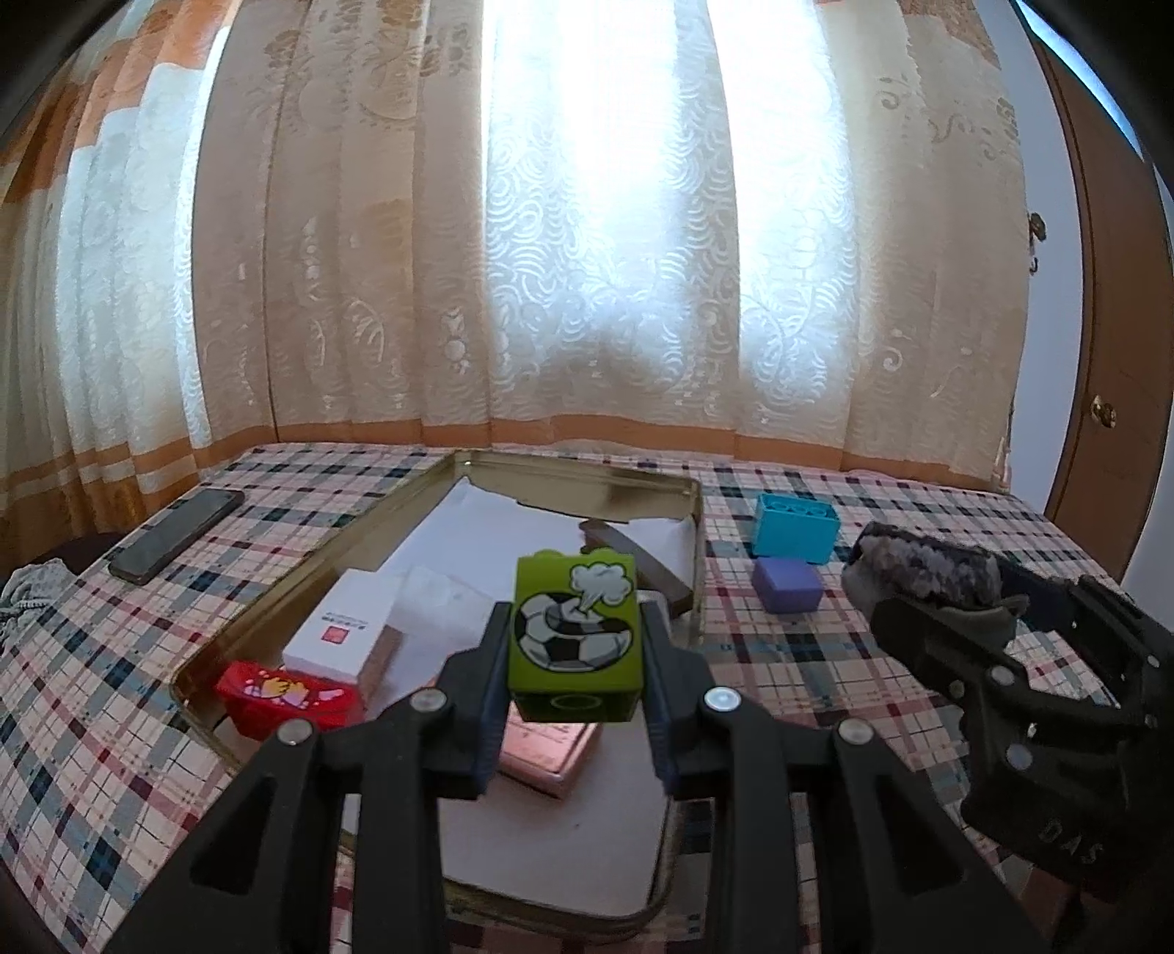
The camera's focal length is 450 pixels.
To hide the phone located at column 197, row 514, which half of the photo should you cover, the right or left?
left
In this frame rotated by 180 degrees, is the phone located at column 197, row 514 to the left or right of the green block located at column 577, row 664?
right
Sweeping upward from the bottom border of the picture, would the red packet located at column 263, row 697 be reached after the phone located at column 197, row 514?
no
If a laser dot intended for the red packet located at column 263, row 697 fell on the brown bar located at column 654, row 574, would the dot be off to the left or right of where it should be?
right
